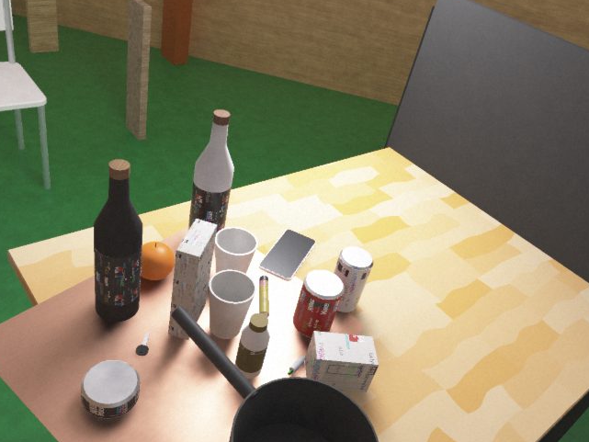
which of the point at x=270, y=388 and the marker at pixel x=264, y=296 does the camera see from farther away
I think the marker at pixel x=264, y=296.
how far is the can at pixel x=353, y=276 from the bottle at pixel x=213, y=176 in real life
Close to 32 centimeters.
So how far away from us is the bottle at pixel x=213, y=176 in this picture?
103 centimeters from the camera.
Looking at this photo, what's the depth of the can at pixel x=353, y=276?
That's 102 centimeters.
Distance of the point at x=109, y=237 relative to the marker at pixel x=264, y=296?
It comes to 33 centimeters.
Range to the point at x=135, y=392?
81 centimeters, roughly.
